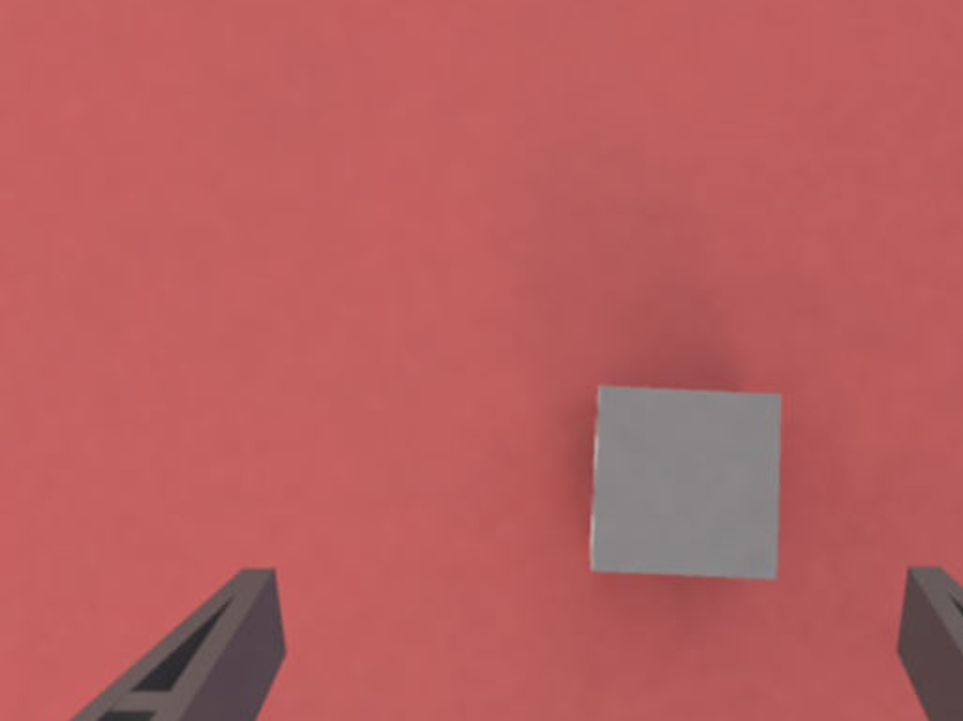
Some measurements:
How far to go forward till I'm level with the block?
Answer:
roughly 8.1 centimeters
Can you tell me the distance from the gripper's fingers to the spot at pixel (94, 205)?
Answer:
roughly 21.7 centimeters
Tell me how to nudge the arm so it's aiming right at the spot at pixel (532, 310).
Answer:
left 1.8 centimeters; up 0.3 centimeters
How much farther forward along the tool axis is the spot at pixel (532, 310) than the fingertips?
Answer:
roughly 14.2 centimeters
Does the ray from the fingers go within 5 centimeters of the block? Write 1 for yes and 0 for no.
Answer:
1
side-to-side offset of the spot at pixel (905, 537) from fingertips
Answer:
right 9.1 centimeters
